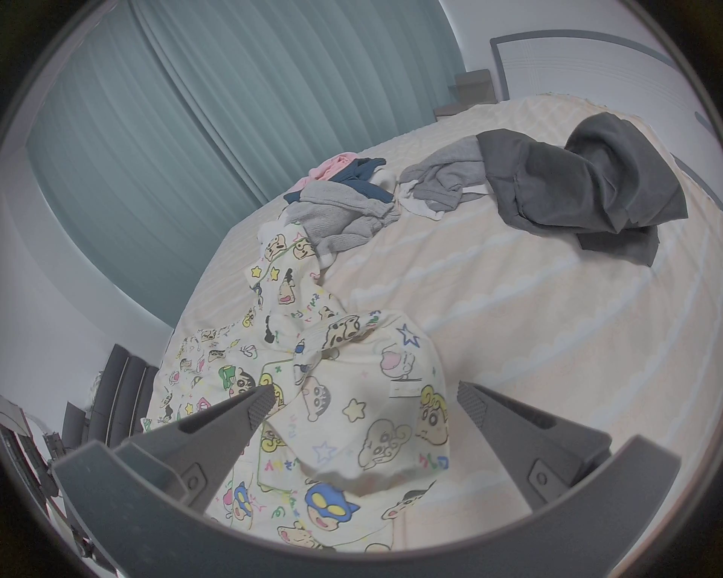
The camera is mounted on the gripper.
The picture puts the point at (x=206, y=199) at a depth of 99.3cm.
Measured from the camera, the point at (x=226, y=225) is 115.3cm away.
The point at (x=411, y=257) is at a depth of 27.0cm.
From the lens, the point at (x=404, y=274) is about 25.6cm away.
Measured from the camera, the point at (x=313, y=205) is 32.6cm away.
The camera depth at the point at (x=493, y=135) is 25.5cm.
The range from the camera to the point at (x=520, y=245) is 20.1cm.
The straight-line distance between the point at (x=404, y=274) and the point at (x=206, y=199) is 141.8cm.
